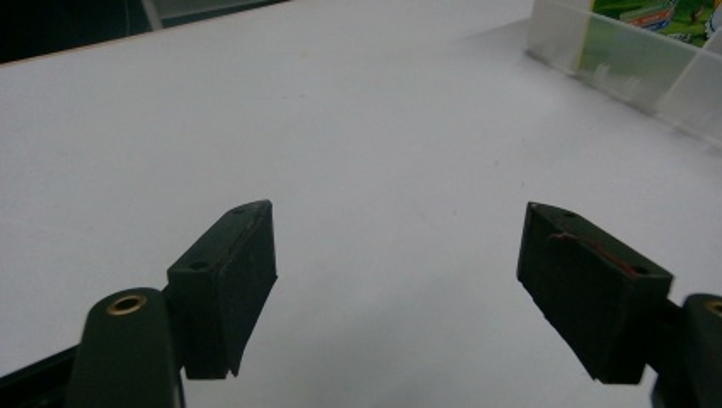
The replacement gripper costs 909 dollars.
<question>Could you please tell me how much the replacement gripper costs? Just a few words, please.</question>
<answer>909 dollars</answer>
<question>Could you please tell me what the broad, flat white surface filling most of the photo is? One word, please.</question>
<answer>Table</answer>
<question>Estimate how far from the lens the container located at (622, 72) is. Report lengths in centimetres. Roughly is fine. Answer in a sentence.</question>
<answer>The depth is 27 cm.</answer>
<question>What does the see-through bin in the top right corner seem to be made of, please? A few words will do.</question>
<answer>Clear plastic</answer>
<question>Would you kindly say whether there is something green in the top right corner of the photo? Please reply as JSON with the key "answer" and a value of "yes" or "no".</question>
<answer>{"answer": "yes"}</answer>
